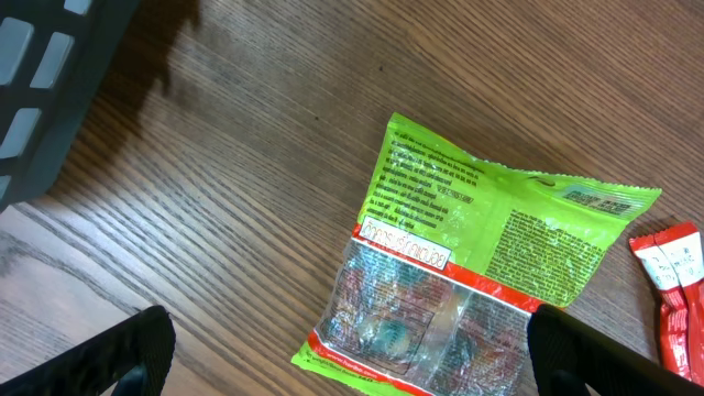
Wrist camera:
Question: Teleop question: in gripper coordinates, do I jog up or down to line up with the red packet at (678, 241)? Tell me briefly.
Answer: Move down.

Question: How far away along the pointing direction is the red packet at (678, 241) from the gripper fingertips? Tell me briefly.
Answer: 10.1 centimeters forward.

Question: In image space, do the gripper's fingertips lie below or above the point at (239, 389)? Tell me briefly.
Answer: The gripper's fingertips appear above the point at (239, 389) in the photo.

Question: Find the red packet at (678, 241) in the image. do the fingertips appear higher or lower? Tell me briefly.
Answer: The fingertips are lower in the image.

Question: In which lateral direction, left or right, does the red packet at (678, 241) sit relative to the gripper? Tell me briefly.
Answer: Right, judging by the image.

